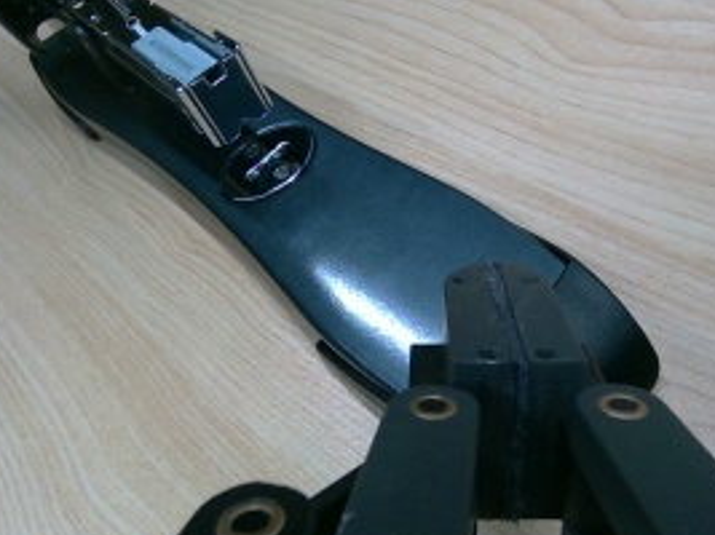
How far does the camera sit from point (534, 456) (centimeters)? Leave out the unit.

7.2

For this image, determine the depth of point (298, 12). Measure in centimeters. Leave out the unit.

23.0

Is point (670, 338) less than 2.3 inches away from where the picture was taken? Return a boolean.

false

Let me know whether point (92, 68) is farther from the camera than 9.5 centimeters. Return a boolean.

true

